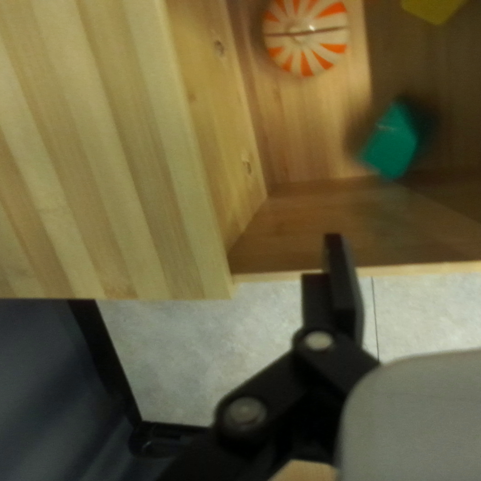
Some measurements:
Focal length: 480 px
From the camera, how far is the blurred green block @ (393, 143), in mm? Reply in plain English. Seen from the camera, the blurred green block @ (393, 143) lies at a depth of 320 mm.
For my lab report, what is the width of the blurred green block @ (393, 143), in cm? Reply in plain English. The physical width of the blurred green block @ (393, 143) comes out to 3.3 cm.
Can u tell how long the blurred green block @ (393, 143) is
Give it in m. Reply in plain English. The estimate for the length of the blurred green block @ (393, 143) is 0.047 m.
